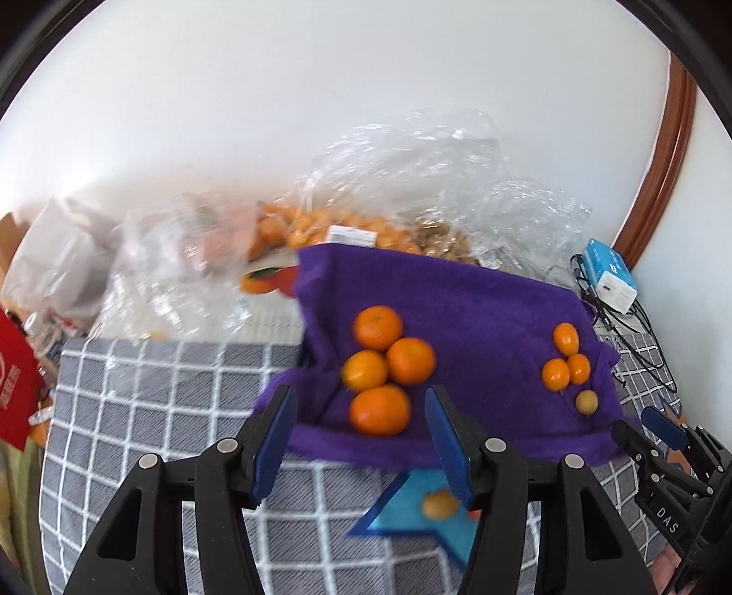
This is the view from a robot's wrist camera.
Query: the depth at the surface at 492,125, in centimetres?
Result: 32.6 cm
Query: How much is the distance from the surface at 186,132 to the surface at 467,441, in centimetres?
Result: 45.3 cm
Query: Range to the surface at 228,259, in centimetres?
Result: 25.4 cm
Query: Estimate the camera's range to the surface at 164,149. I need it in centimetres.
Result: 29.6 cm
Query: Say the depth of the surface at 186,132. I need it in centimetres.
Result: 29.0 cm
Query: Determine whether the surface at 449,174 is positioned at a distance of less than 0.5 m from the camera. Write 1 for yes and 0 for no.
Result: 1
